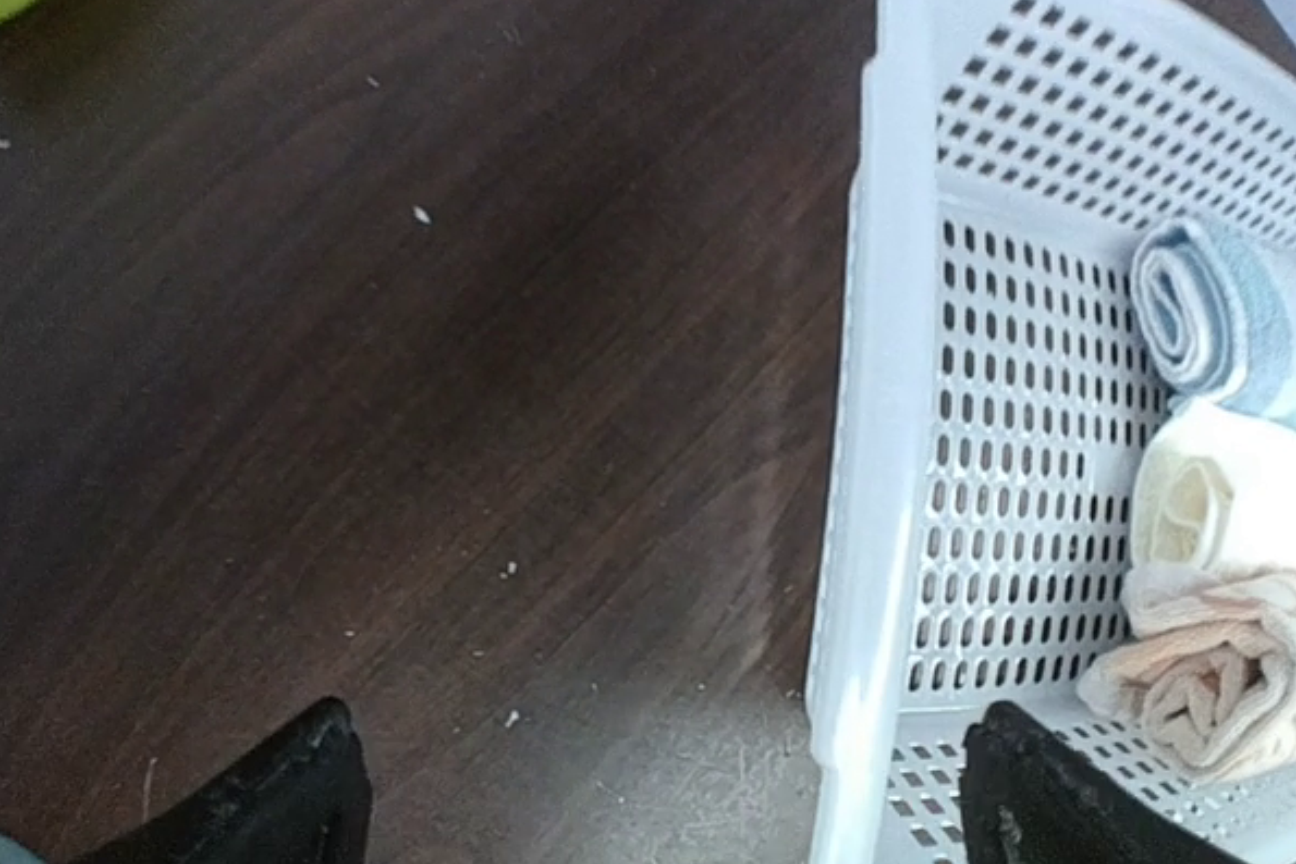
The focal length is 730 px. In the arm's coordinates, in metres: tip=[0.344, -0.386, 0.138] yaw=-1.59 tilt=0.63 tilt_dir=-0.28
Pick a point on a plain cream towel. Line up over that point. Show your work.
Plain cream towel: at (1236, 488)
Going straight down, the gripper lands at: (585, 621)
Gap right in the image ~ 0.237 m
Gap up in the image ~ 0.035 m
Image right, in the arm's axes = (cos(yaw), sin(yaw)) = (cos(-1.59), sin(-1.59)) = (-0.019, -1.000)
Image up, in the arm's axes = (-sin(yaw), cos(yaw)) = (1.000, -0.019)
Move = gap right * image right + gap up * image up = 0.237 * (-0.019, -1.000) + 0.035 * (1.000, -0.019) = (0.030, -0.238) m
Target = tip + move = (0.344, -0.386) + (0.030, -0.238) = (0.374, -0.624) m
Length of the move = sqrt(0.030**2 + (-0.238)**2) = 0.240 m
Lined up before the move (within 0.02 m)? 0.240 >= 0.02, so no
